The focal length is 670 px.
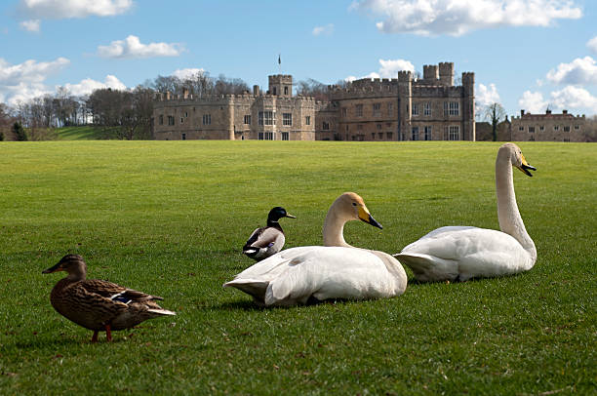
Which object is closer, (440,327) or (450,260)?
(440,327)

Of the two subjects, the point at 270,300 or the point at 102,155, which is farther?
the point at 102,155

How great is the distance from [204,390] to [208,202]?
79.2 ft

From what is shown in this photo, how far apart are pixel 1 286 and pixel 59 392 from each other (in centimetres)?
586

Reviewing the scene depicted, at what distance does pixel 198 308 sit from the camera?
27.3 feet

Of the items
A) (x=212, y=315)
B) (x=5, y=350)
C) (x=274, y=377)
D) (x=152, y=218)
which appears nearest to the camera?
(x=274, y=377)

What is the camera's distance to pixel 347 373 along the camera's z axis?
5602 mm

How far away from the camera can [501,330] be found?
6859 millimetres

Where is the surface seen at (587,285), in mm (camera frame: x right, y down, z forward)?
(3856, 1164, 8969)

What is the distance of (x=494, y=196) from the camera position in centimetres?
2836

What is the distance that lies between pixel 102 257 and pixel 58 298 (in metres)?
7.20

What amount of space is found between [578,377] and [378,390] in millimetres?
1625

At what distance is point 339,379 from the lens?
5.46m

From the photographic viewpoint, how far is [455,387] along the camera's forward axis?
525cm

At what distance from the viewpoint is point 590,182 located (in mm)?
34594

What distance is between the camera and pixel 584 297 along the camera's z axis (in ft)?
27.0

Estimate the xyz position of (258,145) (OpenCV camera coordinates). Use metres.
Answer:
(-3.88, -5.12, 66.00)

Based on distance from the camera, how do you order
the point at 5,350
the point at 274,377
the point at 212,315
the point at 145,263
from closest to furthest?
1. the point at 274,377
2. the point at 5,350
3. the point at 212,315
4. the point at 145,263

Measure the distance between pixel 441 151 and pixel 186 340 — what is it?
5103 cm

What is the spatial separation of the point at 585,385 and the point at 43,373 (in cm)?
450

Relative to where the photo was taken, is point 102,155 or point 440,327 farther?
point 102,155

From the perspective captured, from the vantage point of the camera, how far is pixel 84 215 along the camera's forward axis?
2517 cm

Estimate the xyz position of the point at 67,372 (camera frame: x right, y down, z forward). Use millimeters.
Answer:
(-1990, 1502, 5801)
